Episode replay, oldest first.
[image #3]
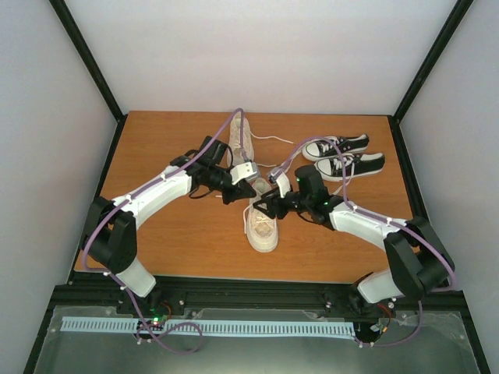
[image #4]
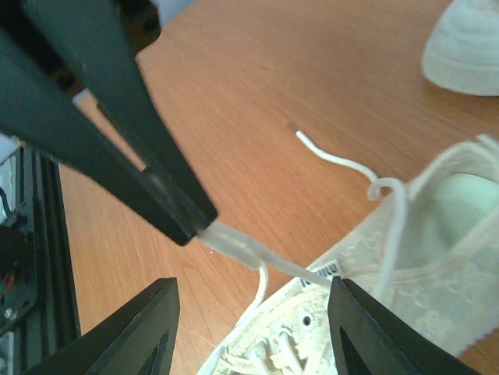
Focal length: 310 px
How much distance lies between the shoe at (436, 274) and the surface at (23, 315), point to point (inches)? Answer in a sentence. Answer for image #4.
In the real scene, the shoe at (436, 274) and the surface at (23, 315) are separated by 15.9 in, point to point.
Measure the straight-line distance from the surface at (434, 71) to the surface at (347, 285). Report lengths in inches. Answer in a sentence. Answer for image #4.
The surface at (434, 71) and the surface at (347, 285) sit about 8.6 in from each other.
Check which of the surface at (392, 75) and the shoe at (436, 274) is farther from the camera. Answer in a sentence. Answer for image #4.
Of the surface at (392, 75) and the shoe at (436, 274), the one farther from the camera is the surface at (392, 75).
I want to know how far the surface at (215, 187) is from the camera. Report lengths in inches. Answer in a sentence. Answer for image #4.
The surface at (215, 187) has a depth from the camera of 12.1 in.
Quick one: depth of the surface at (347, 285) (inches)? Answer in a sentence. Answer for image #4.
The surface at (347, 285) lies at roughly 3.4 in from the camera.
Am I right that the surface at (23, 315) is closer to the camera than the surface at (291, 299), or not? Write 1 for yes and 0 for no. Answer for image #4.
0
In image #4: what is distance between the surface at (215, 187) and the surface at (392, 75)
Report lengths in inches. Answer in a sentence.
The distance separating the surface at (215, 187) and the surface at (392, 75) is roughly 7.8 in.
